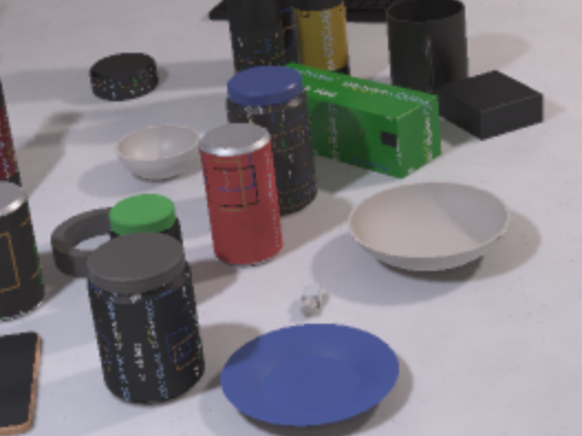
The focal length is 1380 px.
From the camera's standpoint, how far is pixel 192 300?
1099 millimetres

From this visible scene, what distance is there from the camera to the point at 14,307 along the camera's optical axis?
1238 mm

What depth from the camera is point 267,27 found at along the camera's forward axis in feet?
5.020

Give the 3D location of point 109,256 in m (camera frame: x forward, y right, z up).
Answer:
(1.089, -0.144, -0.031)

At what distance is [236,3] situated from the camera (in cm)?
152.2

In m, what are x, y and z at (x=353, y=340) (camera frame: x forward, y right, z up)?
(1.141, 0.051, -0.099)

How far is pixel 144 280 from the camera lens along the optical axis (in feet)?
3.467

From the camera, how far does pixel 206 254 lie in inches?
52.02

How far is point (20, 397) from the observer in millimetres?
1120

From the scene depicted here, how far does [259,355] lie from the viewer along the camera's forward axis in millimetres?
1137

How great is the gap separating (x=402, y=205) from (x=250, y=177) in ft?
0.546
